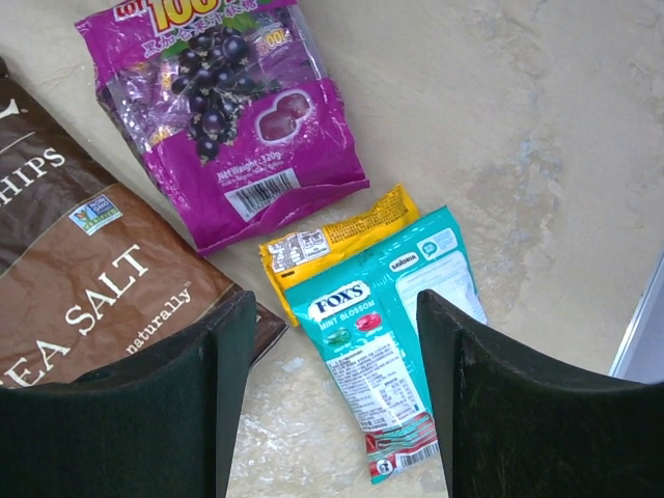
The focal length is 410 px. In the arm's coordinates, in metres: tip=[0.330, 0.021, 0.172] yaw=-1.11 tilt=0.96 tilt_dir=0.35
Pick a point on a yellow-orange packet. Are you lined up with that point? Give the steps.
Yellow-orange packet: at (294, 258)
Spot straight below the gripper: (308, 288)
Error right in the picture: about -0.011 m
Error up in the picture: about 0.020 m
Picture right, in the arm's axes = (cos(yaw), sin(yaw)) = (cos(-1.11), sin(-1.11)) = (0.445, -0.896)
Picture up, in the arm's axes = (-sin(yaw), cos(yaw)) = (0.896, 0.445)
Move = error right * picture right + error up * picture up = -0.011 * (0.445, -0.896) + 0.020 * (0.896, 0.445) = (0.013, 0.019) m
New position = tip + move = (0.330, 0.021) + (0.013, 0.019) = (0.343, 0.040) m
Distance to move = sqrt(0.013^2 + 0.019^2) = 0.023 m
Lined up (within 0.02 m)? 0.023 >= 0.02, so no
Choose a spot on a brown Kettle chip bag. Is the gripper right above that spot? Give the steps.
Brown Kettle chip bag: at (102, 280)
Spot straight below the gripper: (308, 288)
Error right in the picture: about -0.127 m
Error up in the picture: about 0.006 m
Picture right, in the arm's axes = (cos(yaw), sin(yaw)) = (cos(-1.11), sin(-1.11)) = (0.445, -0.896)
Picture up, in the arm's axes = (-sin(yaw), cos(yaw)) = (0.896, 0.445)
Move = error right * picture right + error up * picture up = -0.127 * (0.445, -0.896) + 0.006 * (0.896, 0.445) = (-0.051, 0.116) m
New position = tip + move = (0.330, 0.021) + (-0.051, 0.116) = (0.279, 0.137) m
Distance to move = sqrt((-0.051)^2 + 0.116^2) = 0.127 m
Lined up (within 0.02 m)? 0.127 >= 0.02, so no
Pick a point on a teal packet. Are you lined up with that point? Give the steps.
Teal packet: at (356, 308)
Spot straight below the gripper: (308, 288)
Error right in the picture: about 0.032 m
Error up in the picture: about -0.014 m
Picture right, in the arm's axes = (cos(yaw), sin(yaw)) = (cos(-1.11), sin(-1.11)) = (0.445, -0.896)
Picture up, in the arm's axes = (-sin(yaw), cos(yaw)) = (0.896, 0.445)
Move = error right * picture right + error up * picture up = 0.032 * (0.445, -0.896) + (-0.014) * (0.896, 0.445) = (0.002, -0.035) m
New position = tip + move = (0.330, 0.021) + (0.002, -0.035) = (0.332, -0.014) m
Distance to move = sqrt(0.002^2 + (-0.035)^2) = 0.035 m
Lined up (within 0.02 m)? 0.035 >= 0.02, so no
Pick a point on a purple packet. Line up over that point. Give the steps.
Purple packet: at (236, 127)
Spot straight below the gripper: (308, 288)
Error right in the picture: about -0.048 m
Error up in the picture: about 0.100 m
Picture right, in the arm's axes = (cos(yaw), sin(yaw)) = (cos(-1.11), sin(-1.11)) = (0.445, -0.896)
Picture up, in the arm's axes = (-sin(yaw), cos(yaw)) = (0.896, 0.445)
Move = error right * picture right + error up * picture up = -0.048 * (0.445, -0.896) + 0.100 * (0.896, 0.445) = (0.068, 0.088) m
New position = tip + move = (0.330, 0.021) + (0.068, 0.088) = (0.398, 0.109) m
Distance to move = sqrt(0.068^2 + 0.088^2) = 0.111 m
Lined up to begin with (within 0.02 m)? 0.111 >= 0.02, so no
